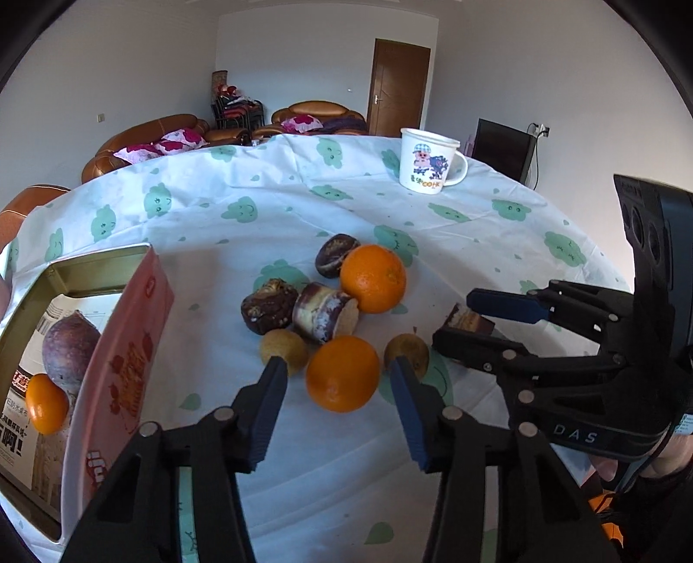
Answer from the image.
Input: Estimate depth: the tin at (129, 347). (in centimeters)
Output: about 11 cm
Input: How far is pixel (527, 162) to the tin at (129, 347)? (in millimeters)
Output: about 1771 mm
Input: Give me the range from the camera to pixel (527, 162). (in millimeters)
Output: about 1107 mm
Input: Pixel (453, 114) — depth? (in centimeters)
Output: about 253 cm
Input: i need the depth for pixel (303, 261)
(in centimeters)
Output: about 22 cm
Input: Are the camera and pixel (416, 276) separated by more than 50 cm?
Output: no
